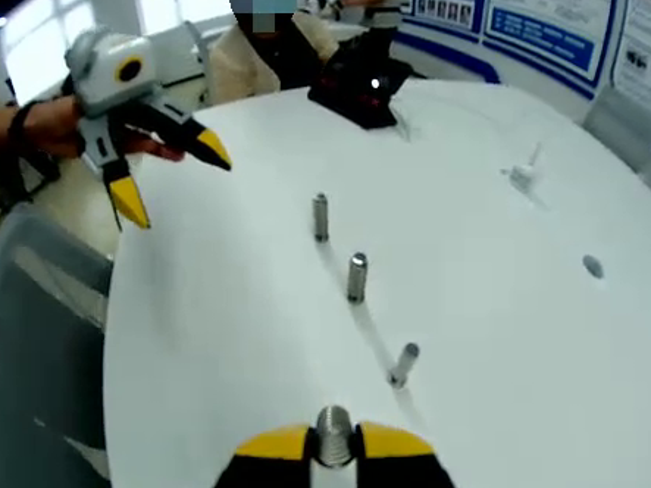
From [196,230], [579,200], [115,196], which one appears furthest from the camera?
[579,200]

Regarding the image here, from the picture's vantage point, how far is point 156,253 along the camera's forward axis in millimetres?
335

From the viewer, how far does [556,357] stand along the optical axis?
8.78 inches

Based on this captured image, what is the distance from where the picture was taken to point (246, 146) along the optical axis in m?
0.498

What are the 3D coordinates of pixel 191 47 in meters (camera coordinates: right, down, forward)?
(-1.807, -2.723, 3.301)

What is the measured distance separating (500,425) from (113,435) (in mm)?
335

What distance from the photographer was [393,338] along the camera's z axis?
25.2 centimetres

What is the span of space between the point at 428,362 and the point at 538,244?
0.753 feet

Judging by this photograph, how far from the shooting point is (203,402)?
8.50 inches

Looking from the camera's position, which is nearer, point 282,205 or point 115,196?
point 115,196

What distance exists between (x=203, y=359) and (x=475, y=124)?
0.641m

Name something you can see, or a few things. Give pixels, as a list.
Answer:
- spring (331,434)

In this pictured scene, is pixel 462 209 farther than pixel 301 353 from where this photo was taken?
Yes

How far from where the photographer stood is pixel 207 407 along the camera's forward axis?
212 millimetres

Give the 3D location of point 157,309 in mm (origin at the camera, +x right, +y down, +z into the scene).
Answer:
(-174, 63, 280)

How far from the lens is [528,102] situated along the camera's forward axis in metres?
0.752

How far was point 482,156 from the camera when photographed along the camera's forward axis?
46.9cm

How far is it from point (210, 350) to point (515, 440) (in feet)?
0.901
